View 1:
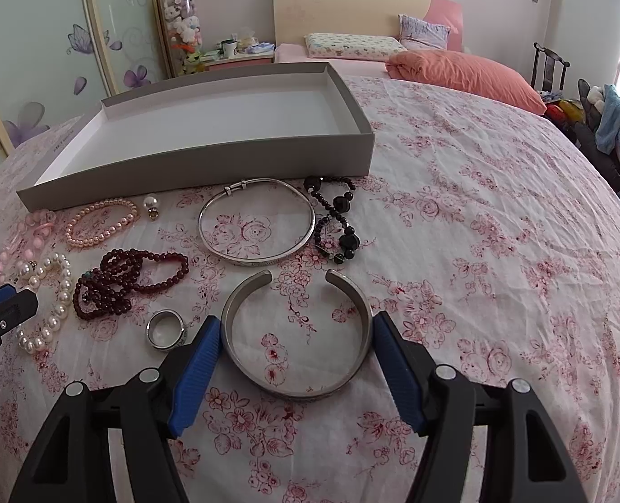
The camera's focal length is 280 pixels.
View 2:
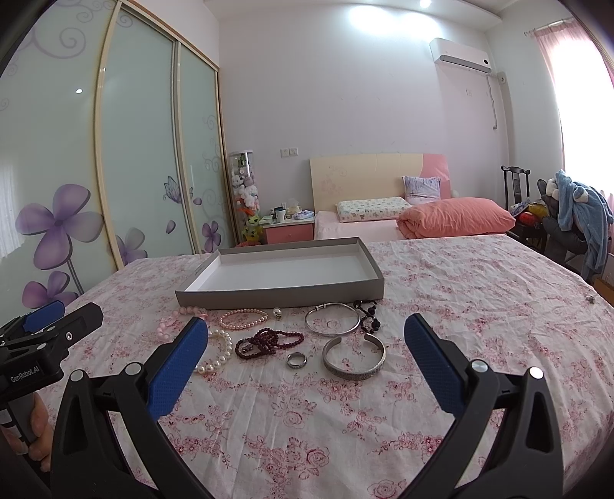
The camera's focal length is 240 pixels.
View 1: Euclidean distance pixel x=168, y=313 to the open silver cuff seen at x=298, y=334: 0.065 metres
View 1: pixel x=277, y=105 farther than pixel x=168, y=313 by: 0.144 metres
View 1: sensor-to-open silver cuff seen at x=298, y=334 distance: 0.123 metres
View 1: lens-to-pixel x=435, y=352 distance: 0.116 metres
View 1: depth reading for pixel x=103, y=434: 0.053 metres
